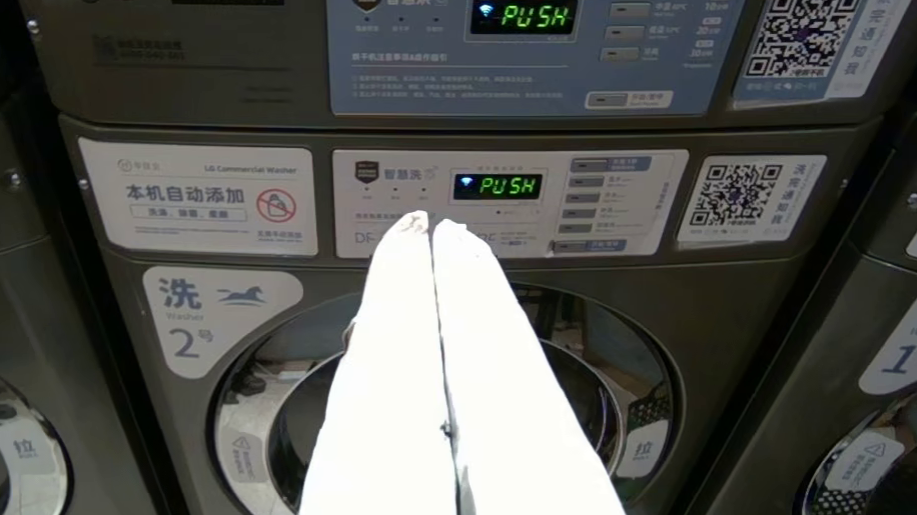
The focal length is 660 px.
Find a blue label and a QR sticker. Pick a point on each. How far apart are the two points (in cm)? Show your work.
Blue label: pixel (461, 40), depth ≈ 45.2 cm
QR sticker: pixel (807, 20), depth ≈ 45.5 cm
Offset in the image plane ≈ 24.1 cm
Depth offset = 45.5 - 45.2 = 0.3 cm
Straight-line distance = √(offset in the image plane² + depth offset²) = √(24.1² + 0.3²) = 24.1 cm
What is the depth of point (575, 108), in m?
0.485
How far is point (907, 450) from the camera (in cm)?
72.4
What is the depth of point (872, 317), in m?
0.626
